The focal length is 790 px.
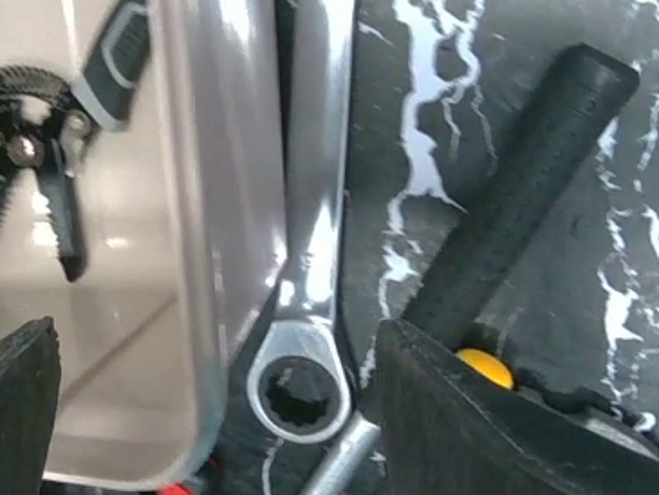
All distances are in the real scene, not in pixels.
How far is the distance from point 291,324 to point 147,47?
0.101m

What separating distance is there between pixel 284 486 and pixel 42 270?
11.9cm

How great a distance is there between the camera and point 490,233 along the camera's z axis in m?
0.233

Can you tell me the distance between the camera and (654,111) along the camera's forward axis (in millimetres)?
226

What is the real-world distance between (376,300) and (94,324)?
0.302 feet

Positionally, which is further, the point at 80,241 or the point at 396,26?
the point at 80,241

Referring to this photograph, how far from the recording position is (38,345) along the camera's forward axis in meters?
0.127

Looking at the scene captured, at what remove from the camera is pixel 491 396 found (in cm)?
10.6

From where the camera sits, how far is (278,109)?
0.245m

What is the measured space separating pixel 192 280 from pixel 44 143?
132 millimetres

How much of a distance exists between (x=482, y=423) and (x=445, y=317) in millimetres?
145

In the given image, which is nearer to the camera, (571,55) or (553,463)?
(553,463)

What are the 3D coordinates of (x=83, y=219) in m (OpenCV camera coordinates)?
(-0.088, -0.010, 0.272)

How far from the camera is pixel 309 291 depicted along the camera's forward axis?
256mm

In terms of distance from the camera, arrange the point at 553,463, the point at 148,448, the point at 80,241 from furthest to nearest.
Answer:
the point at 80,241 > the point at 148,448 > the point at 553,463

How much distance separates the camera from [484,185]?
242mm

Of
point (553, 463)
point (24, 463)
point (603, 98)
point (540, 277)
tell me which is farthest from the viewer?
point (540, 277)

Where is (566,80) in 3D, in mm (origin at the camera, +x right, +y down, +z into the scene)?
(64, -46, 224)

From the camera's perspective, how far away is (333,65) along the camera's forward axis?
0.778 feet

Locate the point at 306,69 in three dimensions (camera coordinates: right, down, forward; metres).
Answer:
(-0.008, -0.054, 0.239)

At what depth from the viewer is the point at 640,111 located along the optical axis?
227 mm

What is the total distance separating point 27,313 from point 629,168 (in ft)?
0.645

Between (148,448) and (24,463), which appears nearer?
(24,463)
